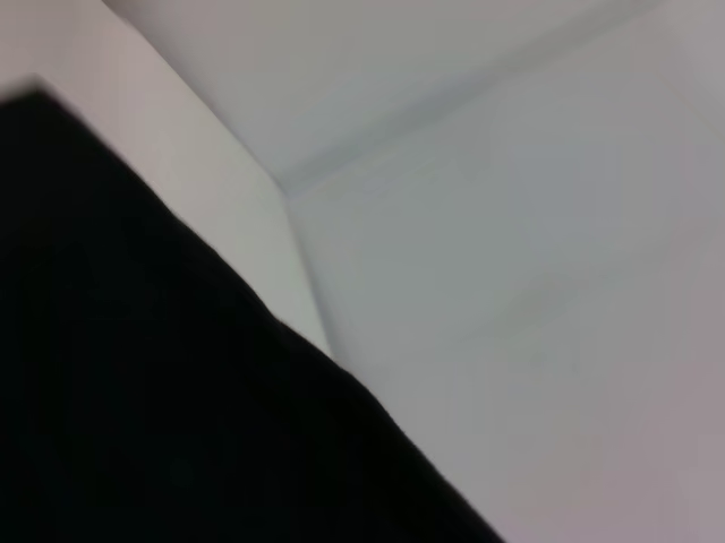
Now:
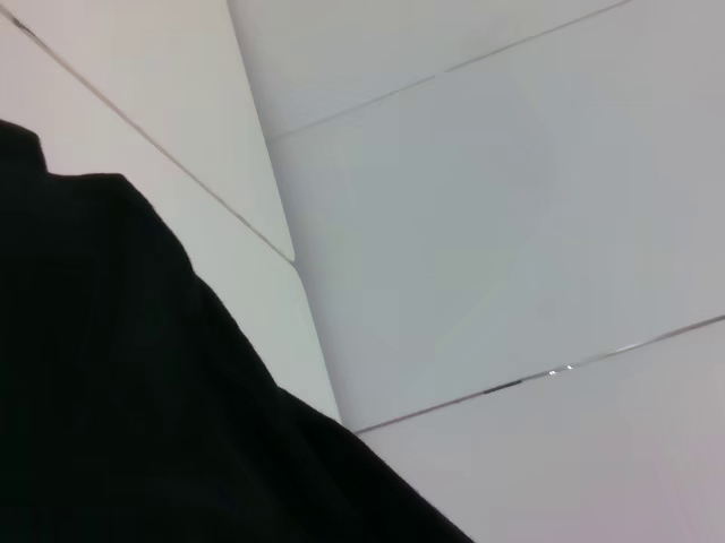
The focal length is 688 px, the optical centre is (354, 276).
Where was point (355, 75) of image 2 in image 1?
[433, 344]
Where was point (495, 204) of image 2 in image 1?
[581, 464]
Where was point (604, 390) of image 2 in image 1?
out of view
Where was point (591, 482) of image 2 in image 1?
out of view
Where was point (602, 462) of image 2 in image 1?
out of view
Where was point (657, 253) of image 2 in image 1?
out of view
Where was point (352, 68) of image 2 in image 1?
[430, 338]
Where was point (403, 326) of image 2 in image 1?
out of view
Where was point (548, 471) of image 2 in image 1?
out of view
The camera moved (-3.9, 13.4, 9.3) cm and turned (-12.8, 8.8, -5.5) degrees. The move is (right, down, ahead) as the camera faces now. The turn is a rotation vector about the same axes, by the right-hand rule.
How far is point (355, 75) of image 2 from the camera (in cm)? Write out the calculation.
Same point in image 1: (433, 344)
Lens distortion: small
Corrected for the turn = (433, 344) rotated by (12.8, -8.8, 5.5) degrees = (327, 192)
Shift in y = 192 - 75 = 117 px
Pixels from centre = 192 - 276 = -84 px
Depth = (focal length * move down - pixels from centre * move ahead) / shift = (688 * 13.4 - (-84) * 9.3) / 117 = (9219.2 - (-781.2)) / 117 = 10000.4 / 117 = 85.5 cm
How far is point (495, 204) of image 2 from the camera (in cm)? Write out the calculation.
Same point in image 1: (581, 464)
Lens distortion: small
Corrected for the turn = (581, 464) rotated by (12.8, -8.8, 5.5) degrees = (452, 316)
Shift in y = 316 - 204 = 112 px
Pixels from centre = 316 - 276 = 40 px
Depth = (focal length * move down - pixels from centre * move ahead) / shift = (688 * 13.4 - 40 * 9.3) / 112 = (9219.2 - 372) / 112 = 8847.2 / 112 = 79.0 cm
